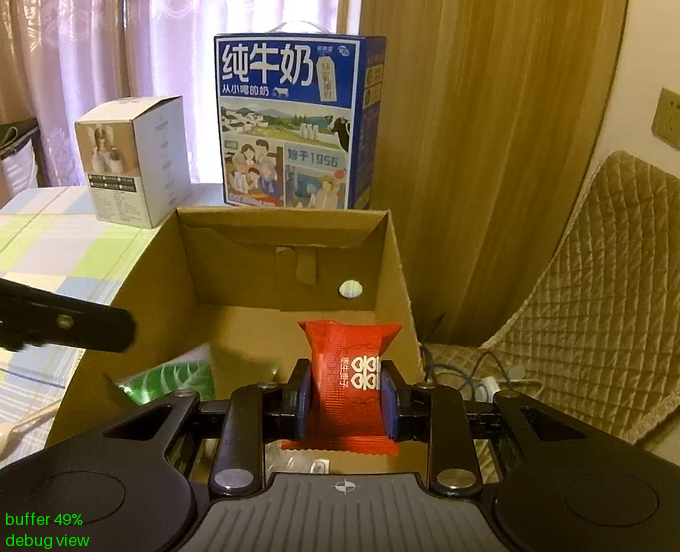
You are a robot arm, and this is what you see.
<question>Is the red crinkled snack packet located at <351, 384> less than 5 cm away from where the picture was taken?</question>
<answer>no</answer>
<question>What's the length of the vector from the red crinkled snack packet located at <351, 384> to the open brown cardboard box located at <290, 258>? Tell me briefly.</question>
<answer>Looks like 25.1 cm.</answer>
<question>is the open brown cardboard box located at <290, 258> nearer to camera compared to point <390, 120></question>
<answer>yes</answer>
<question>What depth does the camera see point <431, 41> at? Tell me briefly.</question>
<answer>Approximately 49.2 cm.</answer>
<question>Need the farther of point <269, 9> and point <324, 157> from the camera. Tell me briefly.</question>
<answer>Point <269, 9> is farther.</answer>
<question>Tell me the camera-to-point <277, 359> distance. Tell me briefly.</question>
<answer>35.6 cm or so.</answer>
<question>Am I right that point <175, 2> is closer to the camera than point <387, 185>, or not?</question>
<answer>no</answer>
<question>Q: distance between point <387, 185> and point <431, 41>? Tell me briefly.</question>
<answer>Approximately 26.2 cm.</answer>
